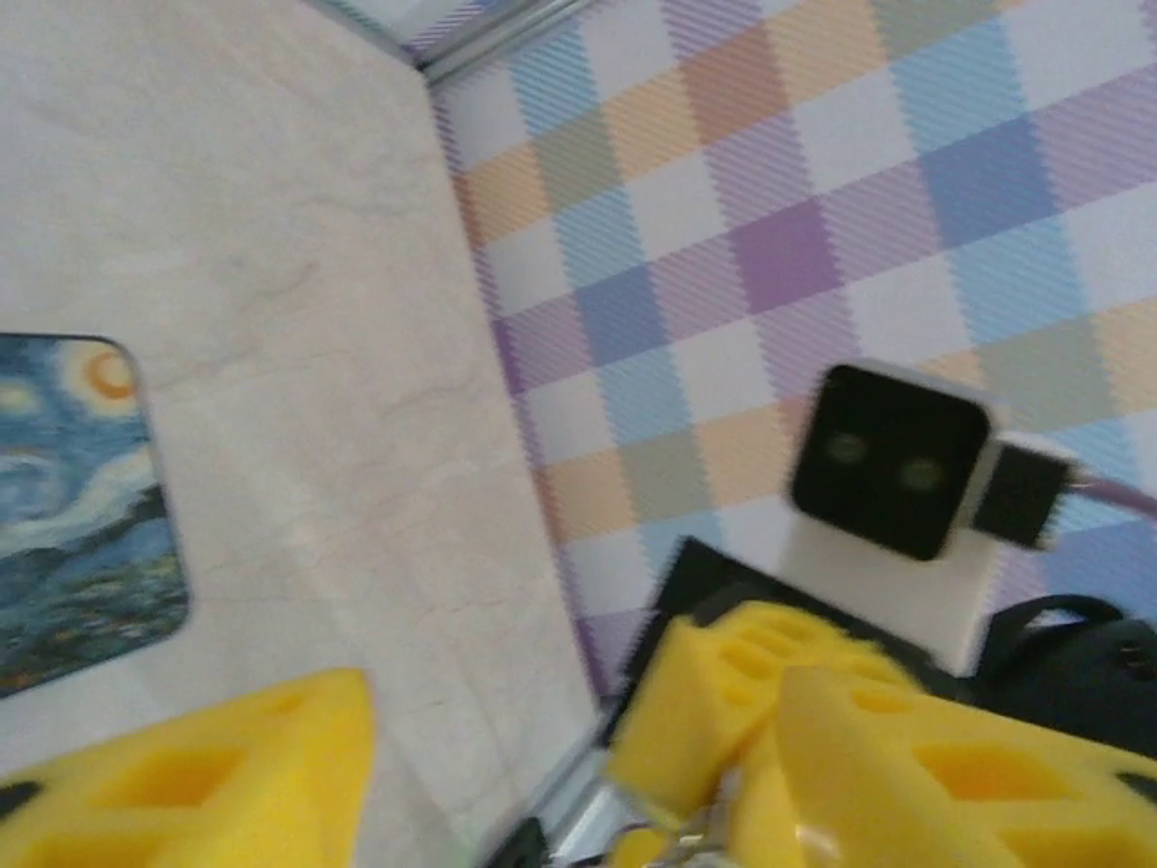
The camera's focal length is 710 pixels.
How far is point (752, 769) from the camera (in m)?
0.103
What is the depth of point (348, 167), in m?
0.600
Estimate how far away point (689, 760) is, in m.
0.110
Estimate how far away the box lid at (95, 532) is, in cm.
28.2
